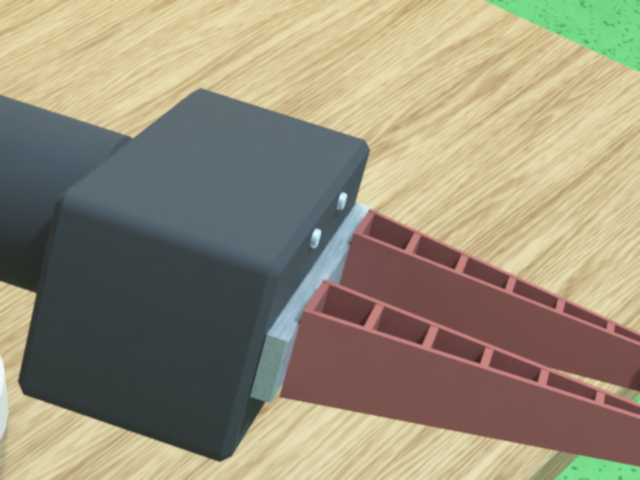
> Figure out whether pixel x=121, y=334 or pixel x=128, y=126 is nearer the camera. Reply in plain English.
Pixel x=121, y=334 is closest.
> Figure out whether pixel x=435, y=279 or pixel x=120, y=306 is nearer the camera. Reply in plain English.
Pixel x=120, y=306 is closest.
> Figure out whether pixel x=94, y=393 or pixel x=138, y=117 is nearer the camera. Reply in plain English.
Pixel x=94, y=393 is closest.
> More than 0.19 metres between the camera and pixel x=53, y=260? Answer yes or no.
Yes
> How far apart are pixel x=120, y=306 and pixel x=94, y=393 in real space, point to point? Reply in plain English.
It comes to 0.025 metres.
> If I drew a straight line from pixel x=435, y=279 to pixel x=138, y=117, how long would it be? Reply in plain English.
Somewhere around 0.709 metres.
